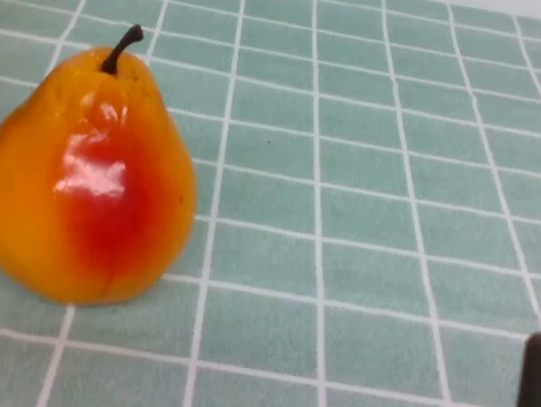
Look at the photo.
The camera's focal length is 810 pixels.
Checking: how far is the fruit at <86, 185> from my camera right now? [centimetres] Digits only.
29.1
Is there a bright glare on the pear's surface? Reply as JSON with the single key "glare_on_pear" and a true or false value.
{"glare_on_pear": true}
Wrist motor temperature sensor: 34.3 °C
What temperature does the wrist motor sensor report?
The wrist motor sensor reports 34.3 °C.
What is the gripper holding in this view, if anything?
Nothing visible
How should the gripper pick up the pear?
Gently by its sides, avoiding the stem
